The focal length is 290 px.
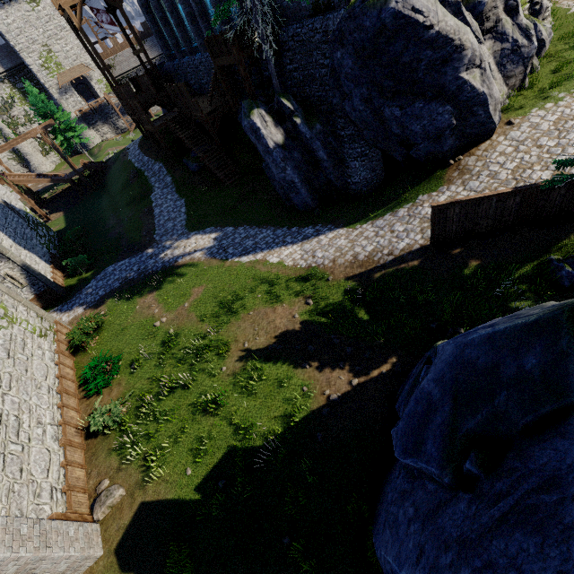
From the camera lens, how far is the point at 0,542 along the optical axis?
706 cm

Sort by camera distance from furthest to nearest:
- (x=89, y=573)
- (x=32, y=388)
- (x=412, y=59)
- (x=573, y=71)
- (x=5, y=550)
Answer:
(x=573, y=71), (x=32, y=388), (x=412, y=59), (x=89, y=573), (x=5, y=550)

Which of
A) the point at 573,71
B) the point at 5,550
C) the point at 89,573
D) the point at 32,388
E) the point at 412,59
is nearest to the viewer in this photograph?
the point at 5,550

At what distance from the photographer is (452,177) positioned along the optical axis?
12836mm

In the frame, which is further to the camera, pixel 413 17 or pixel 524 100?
pixel 524 100

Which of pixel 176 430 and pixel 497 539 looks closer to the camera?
pixel 497 539

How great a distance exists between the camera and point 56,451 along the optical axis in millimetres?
11031

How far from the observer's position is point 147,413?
12.1m

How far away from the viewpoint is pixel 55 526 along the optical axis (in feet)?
27.7

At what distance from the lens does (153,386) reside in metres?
13.1

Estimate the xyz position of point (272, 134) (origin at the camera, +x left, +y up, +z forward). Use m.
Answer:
(0.82, 8.43, 15.91)

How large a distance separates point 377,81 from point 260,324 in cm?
1129

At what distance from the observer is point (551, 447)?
3.69 meters

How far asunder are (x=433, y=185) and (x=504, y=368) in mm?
10950

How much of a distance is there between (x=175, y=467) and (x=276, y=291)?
8.32 meters

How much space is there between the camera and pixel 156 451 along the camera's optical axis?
10781 millimetres

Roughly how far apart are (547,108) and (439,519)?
637 inches

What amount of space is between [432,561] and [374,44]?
14.4 meters

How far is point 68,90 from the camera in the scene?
1908 inches

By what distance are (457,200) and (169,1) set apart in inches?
1138

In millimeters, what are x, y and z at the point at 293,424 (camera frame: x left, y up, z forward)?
(-225, -4606, 9602)

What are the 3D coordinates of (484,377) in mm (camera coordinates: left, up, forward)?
(-3429, -1563, 4977)

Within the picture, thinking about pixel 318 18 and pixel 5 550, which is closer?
pixel 5 550
